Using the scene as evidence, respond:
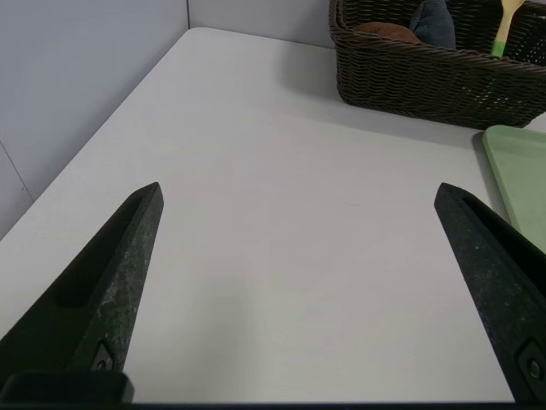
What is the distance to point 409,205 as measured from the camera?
1.173 feet

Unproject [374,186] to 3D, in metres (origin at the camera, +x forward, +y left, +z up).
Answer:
(0.372, -0.102, 0.019)

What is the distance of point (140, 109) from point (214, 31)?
0.239 m

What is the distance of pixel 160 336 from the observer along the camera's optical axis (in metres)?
0.252

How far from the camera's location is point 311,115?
445mm

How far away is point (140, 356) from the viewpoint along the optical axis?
0.242 metres

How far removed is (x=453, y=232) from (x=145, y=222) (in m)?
0.091

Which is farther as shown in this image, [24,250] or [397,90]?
[397,90]

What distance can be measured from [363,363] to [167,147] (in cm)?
27.5

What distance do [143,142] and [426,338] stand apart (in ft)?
1.050

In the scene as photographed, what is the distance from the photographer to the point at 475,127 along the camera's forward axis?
456mm

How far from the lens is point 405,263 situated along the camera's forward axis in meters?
0.311

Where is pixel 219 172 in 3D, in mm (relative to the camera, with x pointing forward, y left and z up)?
(365, 53, 32)

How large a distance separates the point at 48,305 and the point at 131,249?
0.076 feet

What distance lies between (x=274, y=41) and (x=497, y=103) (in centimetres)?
33.0

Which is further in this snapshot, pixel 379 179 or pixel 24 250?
pixel 379 179

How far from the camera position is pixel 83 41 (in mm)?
363

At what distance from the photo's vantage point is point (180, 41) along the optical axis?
545mm

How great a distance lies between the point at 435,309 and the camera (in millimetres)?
285

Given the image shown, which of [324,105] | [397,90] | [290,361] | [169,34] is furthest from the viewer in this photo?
[169,34]

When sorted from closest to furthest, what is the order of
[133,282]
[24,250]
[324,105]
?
[133,282] → [24,250] → [324,105]

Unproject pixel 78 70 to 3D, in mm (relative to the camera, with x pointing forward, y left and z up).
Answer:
(364, 197, 136)

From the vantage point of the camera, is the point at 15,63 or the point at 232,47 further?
the point at 232,47
